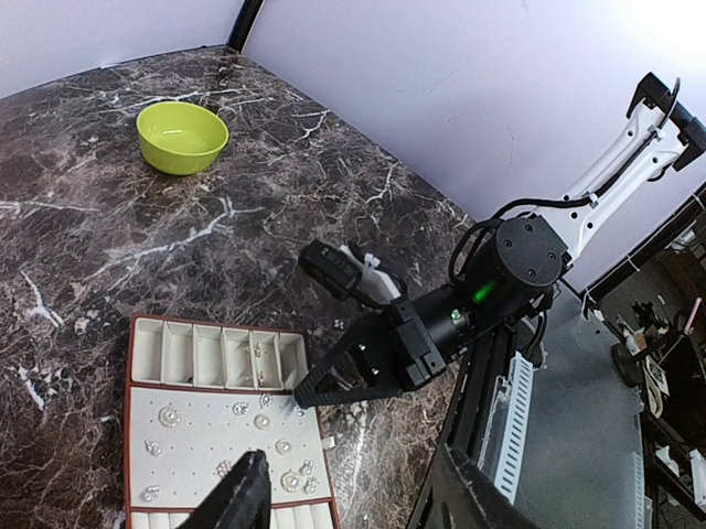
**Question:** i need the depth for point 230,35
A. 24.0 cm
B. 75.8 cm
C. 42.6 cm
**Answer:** B.

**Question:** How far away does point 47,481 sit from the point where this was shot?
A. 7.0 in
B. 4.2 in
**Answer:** A.

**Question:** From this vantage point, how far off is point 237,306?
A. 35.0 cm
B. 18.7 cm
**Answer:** A.

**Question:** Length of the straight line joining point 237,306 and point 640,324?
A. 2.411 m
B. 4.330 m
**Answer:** B.

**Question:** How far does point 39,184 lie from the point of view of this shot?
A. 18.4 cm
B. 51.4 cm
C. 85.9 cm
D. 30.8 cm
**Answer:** D.

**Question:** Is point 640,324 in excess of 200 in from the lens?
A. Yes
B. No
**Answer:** B.

